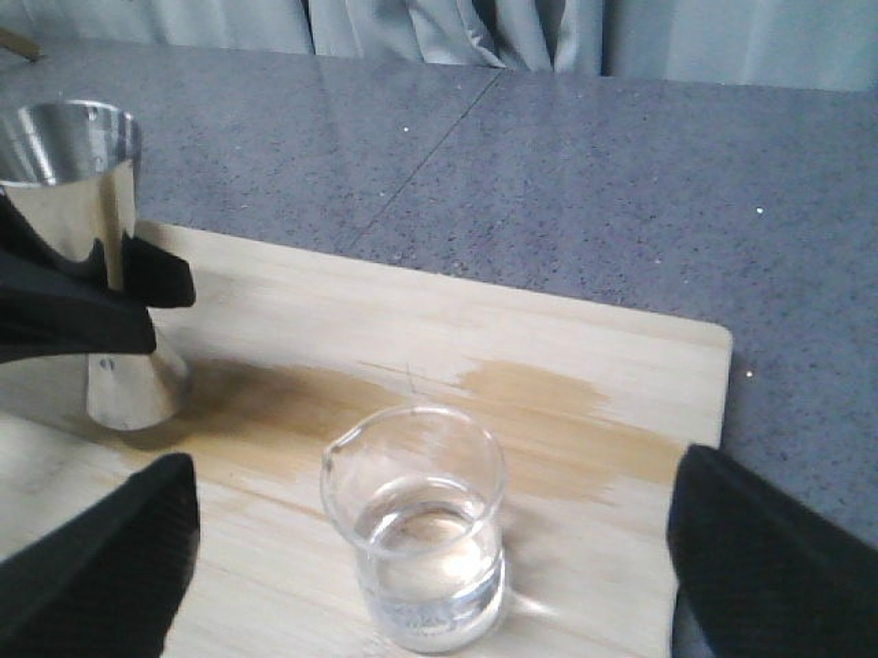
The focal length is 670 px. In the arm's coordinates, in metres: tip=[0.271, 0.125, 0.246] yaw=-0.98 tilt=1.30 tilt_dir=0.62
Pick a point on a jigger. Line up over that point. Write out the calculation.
Jigger: at (69, 151)
Spot straight below the gripper: below the image
Error right in the image ~ -0.111 m
Error up in the image ~ 0.127 m
Image right, in the arm's axes = (cos(yaw), sin(yaw)) = (cos(-0.98), sin(-0.98)) = (0.557, -0.830)
Image up, in the arm's axes = (-sin(yaw), cos(yaw)) = (0.830, 0.557)
Move = error right * image right + error up * image up = -0.111 * (0.557, -0.830) + 0.127 * (0.830, 0.557) = (0.044, 0.163) m
Target = tip + move = (0.271, 0.125) + (0.044, 0.163) = (0.315, 0.288) m
Distance to move = sqrt(0.044**2 + 0.163**2) = 0.169 m
Lined up to begin with (within 0.02 m)? 0.169 >= 0.02, so no
